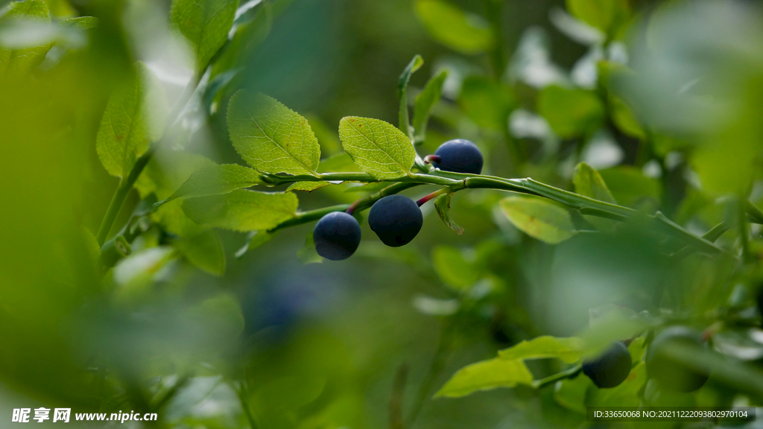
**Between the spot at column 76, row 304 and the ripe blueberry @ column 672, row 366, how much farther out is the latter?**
1.3 in.

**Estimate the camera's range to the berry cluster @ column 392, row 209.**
3.0 in.

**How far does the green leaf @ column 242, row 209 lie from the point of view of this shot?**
3.2 in.

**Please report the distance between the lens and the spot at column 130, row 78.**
3.0 in.

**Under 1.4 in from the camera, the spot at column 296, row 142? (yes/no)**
No.

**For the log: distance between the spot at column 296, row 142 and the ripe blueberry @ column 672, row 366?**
2.2 in.

